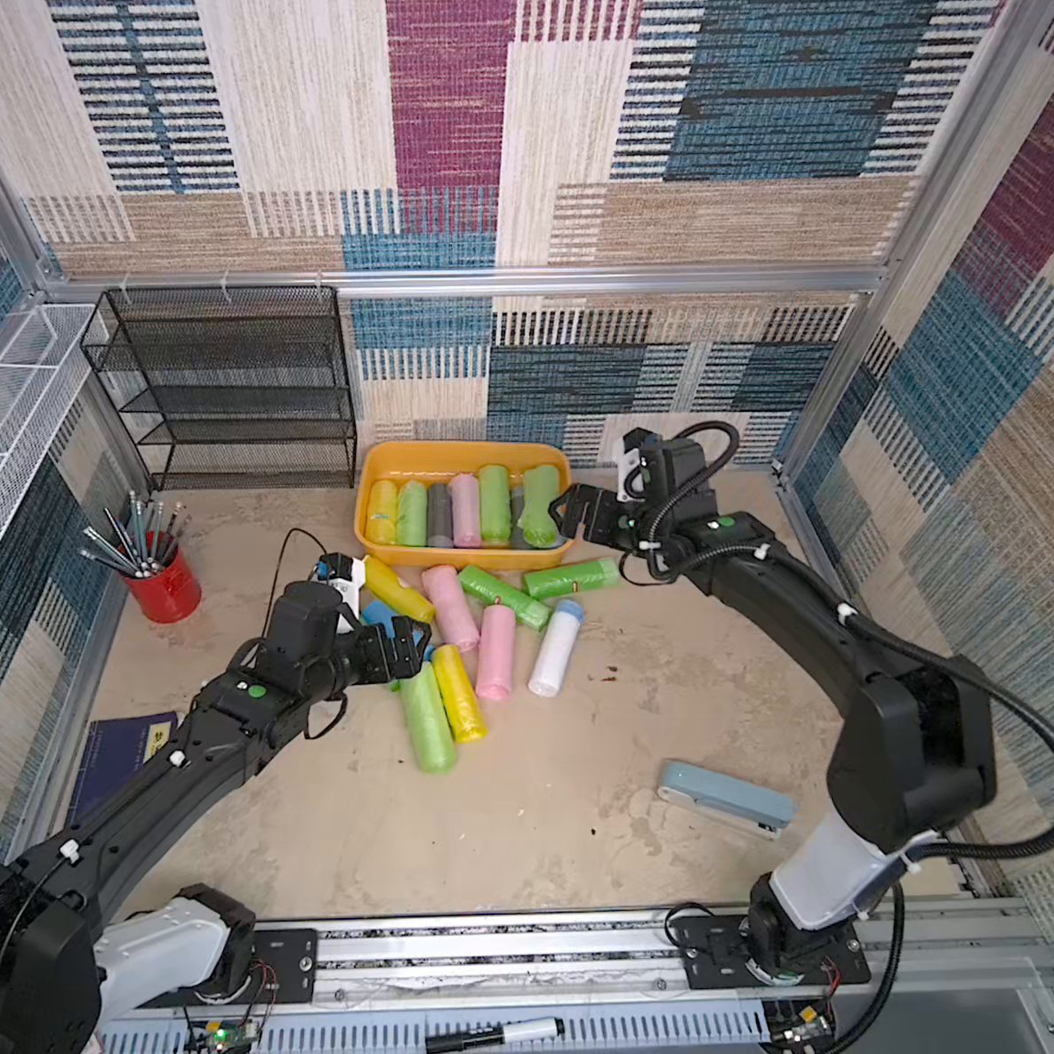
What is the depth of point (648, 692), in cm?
95.7
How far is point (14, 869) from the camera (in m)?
0.426
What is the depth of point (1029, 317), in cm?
74.9
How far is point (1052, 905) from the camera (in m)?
0.751
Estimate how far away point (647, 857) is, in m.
0.826
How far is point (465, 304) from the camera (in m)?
1.014
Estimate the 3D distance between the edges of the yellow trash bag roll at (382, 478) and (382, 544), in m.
0.134
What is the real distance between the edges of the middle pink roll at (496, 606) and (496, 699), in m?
0.142
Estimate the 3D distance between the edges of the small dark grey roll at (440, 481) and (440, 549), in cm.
13.0
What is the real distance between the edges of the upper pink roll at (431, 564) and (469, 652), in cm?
15.2
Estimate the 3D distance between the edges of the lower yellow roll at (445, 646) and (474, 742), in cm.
14.0
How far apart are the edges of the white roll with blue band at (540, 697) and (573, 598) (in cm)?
15.9
